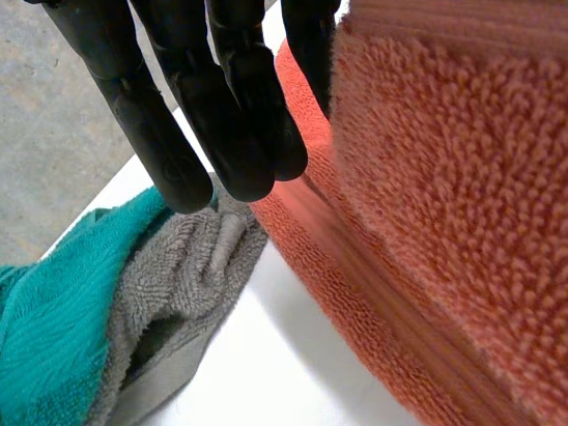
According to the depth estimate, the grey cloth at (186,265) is 22.3 centimeters from the camera.
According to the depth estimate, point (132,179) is 54.7 centimeters from the camera.
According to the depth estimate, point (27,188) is 56.9 centimeters from the camera.
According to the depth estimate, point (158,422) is 21.9 centimeters from the camera.
